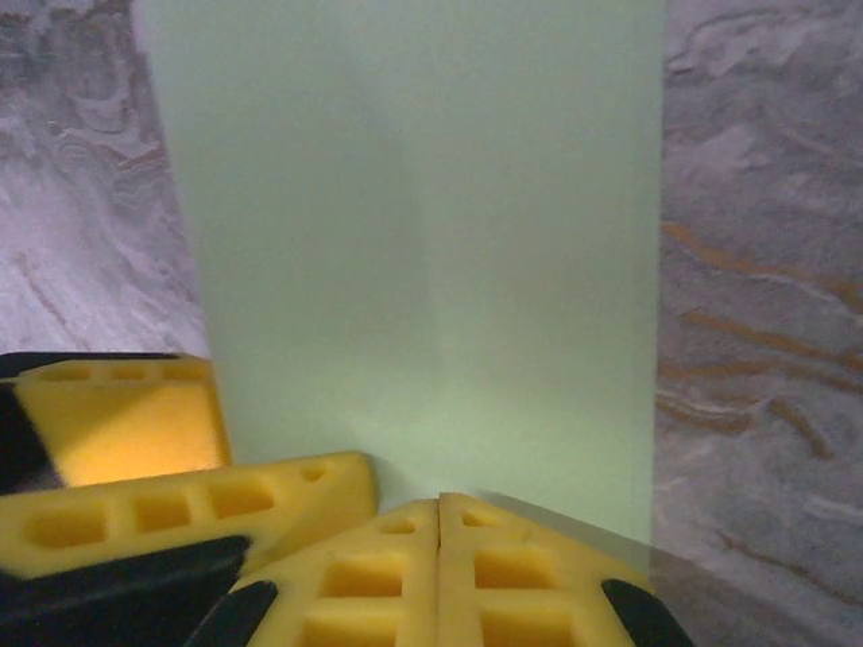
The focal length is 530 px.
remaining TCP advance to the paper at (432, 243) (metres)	0.019
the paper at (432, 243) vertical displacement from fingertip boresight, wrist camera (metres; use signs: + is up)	+0.046
